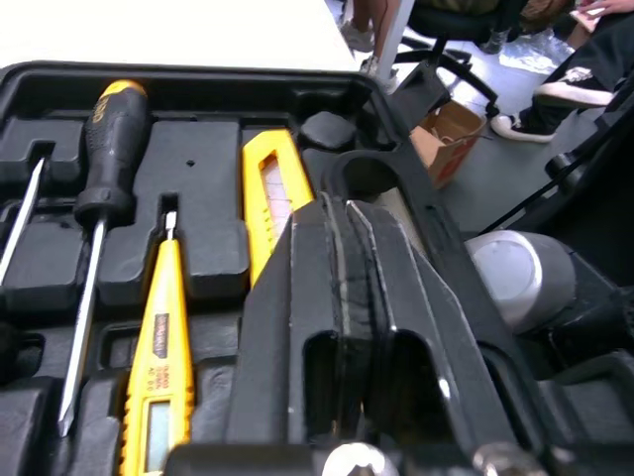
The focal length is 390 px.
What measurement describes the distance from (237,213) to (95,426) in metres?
0.086

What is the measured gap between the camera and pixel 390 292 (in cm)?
6.3

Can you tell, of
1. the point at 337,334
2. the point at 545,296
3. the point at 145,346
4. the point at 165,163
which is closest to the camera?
the point at 337,334

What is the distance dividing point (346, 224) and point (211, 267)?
0.259 ft

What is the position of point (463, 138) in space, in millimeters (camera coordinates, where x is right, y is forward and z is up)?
(405, 1072, 272)

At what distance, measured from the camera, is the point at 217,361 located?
0.123 m

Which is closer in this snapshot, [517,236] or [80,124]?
[80,124]

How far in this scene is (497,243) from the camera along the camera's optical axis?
0.357 metres

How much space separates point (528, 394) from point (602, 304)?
222 mm

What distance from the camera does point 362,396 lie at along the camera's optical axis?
62mm

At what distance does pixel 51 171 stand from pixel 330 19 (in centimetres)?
36.4

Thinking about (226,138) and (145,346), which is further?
(226,138)

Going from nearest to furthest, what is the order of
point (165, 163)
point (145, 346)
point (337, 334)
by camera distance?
point (337, 334)
point (145, 346)
point (165, 163)

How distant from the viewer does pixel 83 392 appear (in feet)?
0.368

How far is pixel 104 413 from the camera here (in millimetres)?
108

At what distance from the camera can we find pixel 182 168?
0.175 m

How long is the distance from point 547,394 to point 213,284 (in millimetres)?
111

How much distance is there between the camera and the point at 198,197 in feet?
0.536

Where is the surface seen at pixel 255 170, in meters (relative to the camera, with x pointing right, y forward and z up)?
(-0.028, 0.173, 0.030)

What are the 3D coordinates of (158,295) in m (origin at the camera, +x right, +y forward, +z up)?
(-0.054, 0.131, -0.020)

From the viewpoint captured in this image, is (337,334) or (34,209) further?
(34,209)

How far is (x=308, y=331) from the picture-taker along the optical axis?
56 millimetres

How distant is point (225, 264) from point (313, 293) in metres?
0.086
